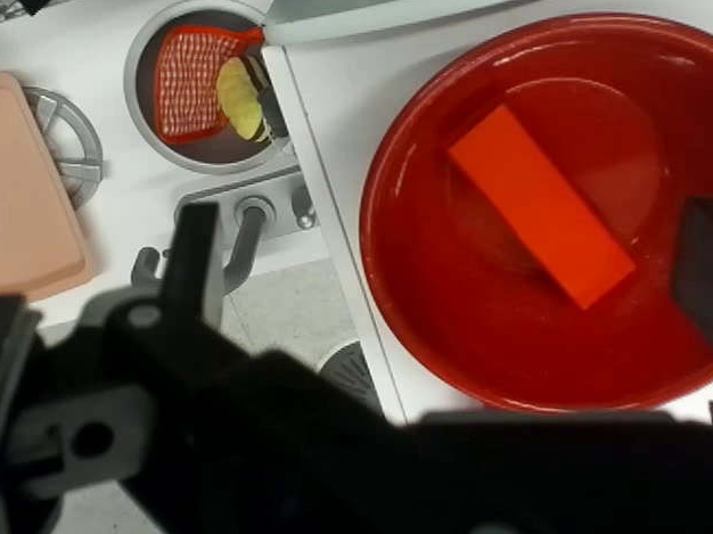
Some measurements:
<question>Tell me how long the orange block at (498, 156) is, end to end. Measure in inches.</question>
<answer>3.4 in</answer>
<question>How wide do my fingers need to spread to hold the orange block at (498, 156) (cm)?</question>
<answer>2.8 cm</answer>
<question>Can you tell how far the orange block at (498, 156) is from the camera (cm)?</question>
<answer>32.7 cm</answer>
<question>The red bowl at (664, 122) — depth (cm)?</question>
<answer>33.1 cm</answer>
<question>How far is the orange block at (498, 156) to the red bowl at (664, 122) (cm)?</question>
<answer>6.8 cm</answer>
